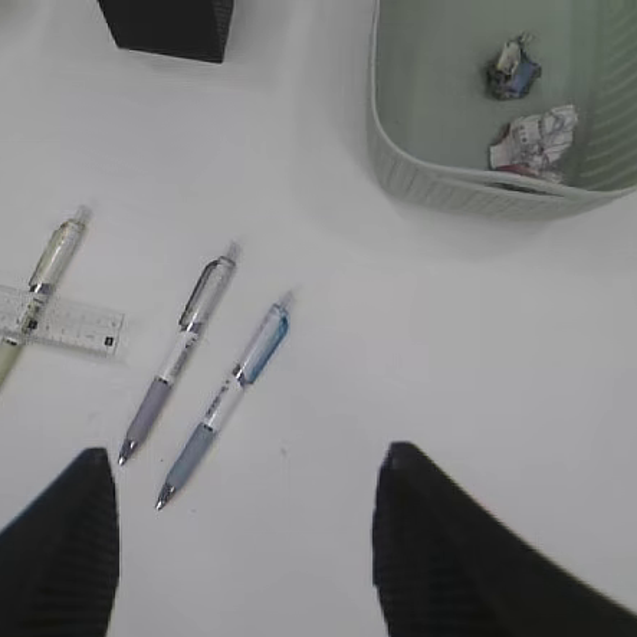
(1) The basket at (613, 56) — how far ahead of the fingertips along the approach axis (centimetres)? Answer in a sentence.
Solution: Ignoring sideways offset, the basket is ahead of the fingertips along the tool axis by 35.5 cm.
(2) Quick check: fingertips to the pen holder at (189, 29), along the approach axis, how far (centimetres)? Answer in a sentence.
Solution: The pen holder at (189, 29) lies ahead of the gripper tips, along the gripper axis, by 36.6 cm.
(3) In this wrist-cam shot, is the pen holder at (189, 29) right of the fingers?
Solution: No.
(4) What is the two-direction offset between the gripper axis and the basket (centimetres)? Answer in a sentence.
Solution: The planar move that aligns the end effector with the basket is 23.4 cm to the right and 3.9 cm up.
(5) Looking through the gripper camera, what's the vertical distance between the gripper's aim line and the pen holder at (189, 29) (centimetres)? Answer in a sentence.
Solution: In the gripper's own frame, the pen holder at (189, 29)'s up/down displacement from the approach line is 5.5 cm up.
